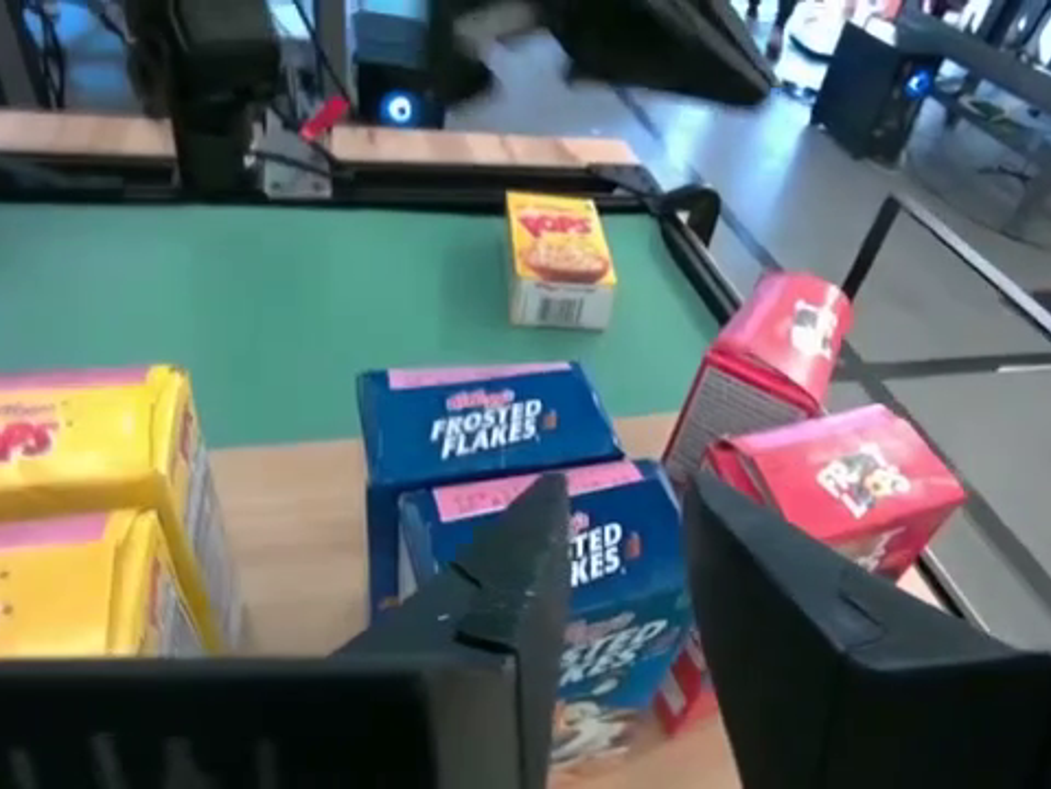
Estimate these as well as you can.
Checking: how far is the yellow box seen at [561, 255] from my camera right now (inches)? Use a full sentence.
Measured from the camera, the yellow box seen at [561, 255] is 20 inches away.
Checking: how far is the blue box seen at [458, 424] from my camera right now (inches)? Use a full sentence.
Measured from the camera, the blue box seen at [458, 424] is 8 inches away.
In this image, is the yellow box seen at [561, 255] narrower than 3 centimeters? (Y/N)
N
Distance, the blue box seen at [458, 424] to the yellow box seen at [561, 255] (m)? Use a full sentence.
The real-world distance between the blue box seen at [458, 424] and the yellow box seen at [561, 255] is approximately 0.33 meters.
